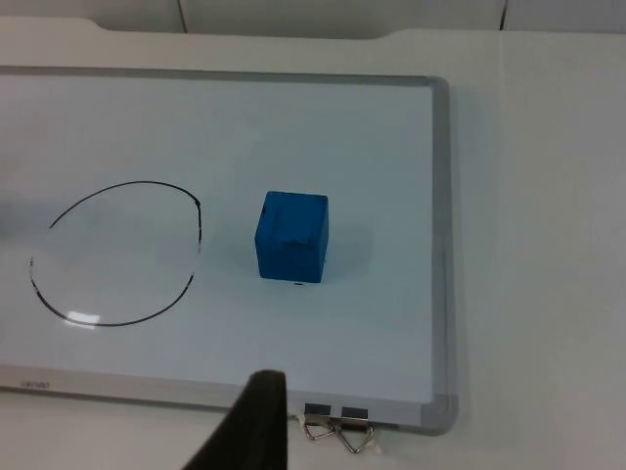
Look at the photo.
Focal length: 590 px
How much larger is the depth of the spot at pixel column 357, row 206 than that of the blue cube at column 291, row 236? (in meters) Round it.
approximately 0.09 meters
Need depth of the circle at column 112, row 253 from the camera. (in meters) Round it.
approximately 0.50 meters
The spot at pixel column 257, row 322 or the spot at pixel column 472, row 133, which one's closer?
the spot at pixel column 257, row 322
